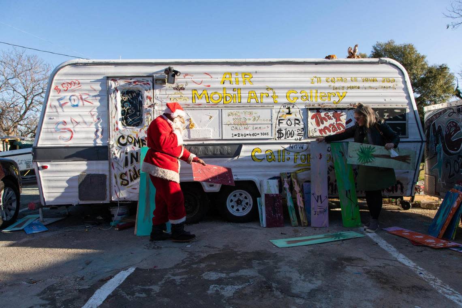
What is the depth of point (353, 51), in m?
6.238
